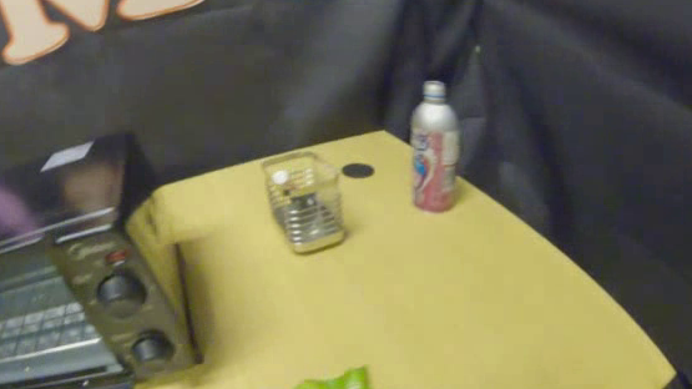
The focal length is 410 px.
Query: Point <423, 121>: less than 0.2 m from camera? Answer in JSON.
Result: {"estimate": false}
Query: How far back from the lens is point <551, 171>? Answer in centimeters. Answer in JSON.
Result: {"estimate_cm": 87.6}
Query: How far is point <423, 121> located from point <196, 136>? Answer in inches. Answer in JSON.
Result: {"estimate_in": 16.5}
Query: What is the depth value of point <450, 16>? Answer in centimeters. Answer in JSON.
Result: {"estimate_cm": 80.8}
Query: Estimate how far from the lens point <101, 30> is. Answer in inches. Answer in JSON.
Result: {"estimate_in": 21.7}
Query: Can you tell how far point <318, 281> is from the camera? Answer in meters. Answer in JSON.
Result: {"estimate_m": 0.445}
